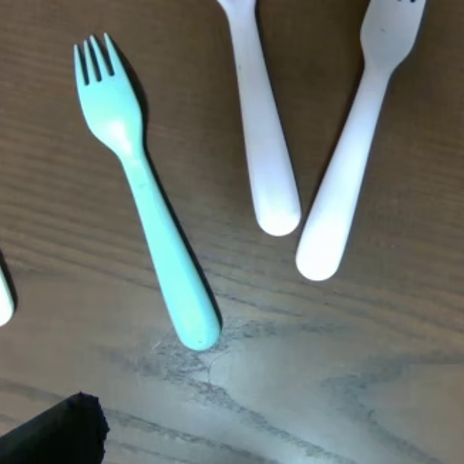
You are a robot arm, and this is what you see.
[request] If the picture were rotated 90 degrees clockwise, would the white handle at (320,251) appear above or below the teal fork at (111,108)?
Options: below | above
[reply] below
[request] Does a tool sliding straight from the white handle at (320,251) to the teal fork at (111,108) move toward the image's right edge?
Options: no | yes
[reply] no
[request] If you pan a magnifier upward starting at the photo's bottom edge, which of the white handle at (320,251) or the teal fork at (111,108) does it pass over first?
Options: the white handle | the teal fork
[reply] the white handle
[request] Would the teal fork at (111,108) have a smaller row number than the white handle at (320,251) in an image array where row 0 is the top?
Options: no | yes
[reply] yes
